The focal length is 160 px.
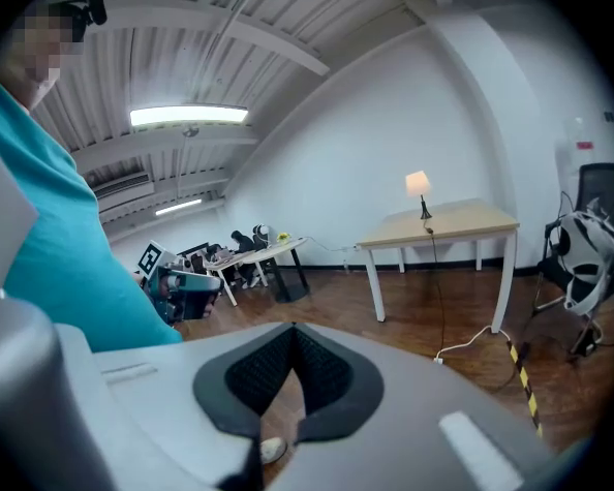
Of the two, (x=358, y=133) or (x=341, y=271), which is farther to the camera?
(x=341, y=271)

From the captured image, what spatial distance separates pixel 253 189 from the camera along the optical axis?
136.87 inches

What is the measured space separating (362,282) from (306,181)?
1771mm

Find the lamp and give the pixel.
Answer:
[417, 185]

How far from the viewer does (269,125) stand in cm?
263.0

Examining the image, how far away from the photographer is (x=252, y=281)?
124.70 inches

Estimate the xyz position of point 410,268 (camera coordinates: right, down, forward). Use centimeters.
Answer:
(130.1, 28.2, 175.9)

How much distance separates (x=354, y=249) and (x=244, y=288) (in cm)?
233.8

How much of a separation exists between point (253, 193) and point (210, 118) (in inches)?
78.35

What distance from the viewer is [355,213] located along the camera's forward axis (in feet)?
6.79

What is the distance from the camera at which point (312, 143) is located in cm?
219.0

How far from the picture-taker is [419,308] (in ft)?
3.80

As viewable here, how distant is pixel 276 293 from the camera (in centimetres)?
244.5

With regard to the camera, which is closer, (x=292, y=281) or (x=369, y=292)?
(x=369, y=292)

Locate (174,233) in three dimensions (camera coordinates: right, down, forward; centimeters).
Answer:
(-439.3, -41.8, 417.4)

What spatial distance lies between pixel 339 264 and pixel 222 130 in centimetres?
339.4

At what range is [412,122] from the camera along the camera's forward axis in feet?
4.28

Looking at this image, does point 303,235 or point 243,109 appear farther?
point 303,235
